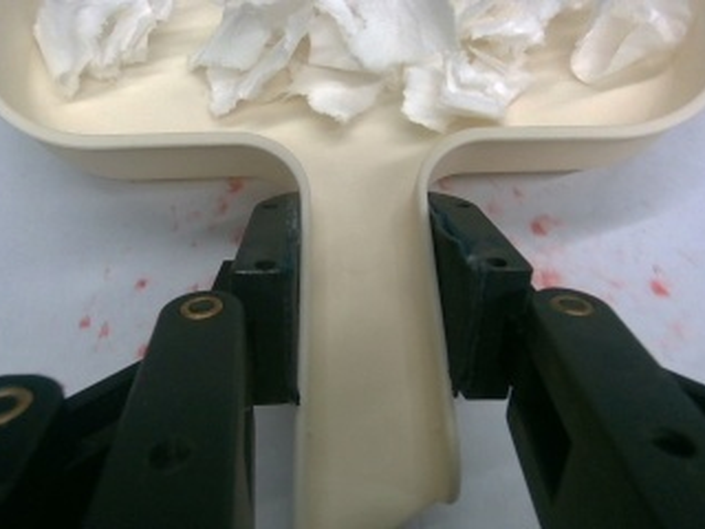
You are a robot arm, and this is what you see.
Need depth of the dustpan located at 371,364 from the camera. Round it. Answer in a sentence.
The camera depth at the dustpan located at 371,364 is 10 centimetres.
Estimate the distance between the camera and point 686,150. Round it. Tell me briefly.
From the lens, point 686,150 is about 13 centimetres away.
camera to point 606,298 distance pls
Round it. Answer in a sentence.
From the viewpoint of this photo, point 606,298 is 12 centimetres away.
Estimate the camera's range to point 470,336. Round it. Tell me briefly.
The distance between the lens and point 470,336 is 7 centimetres.
How far is it from the dustpan located at 371,364 over to point 69,424? Round it. Answer in a sentence.
From the dustpan located at 371,364 to point 69,424 it is 5 centimetres.
Is point 45,422 further away from the camera than point 309,448?
No
dist point 510,87 to point 45,422? Round it. Answer in a sentence.
The real-world distance between point 510,87 and point 45,422 is approximately 11 centimetres.
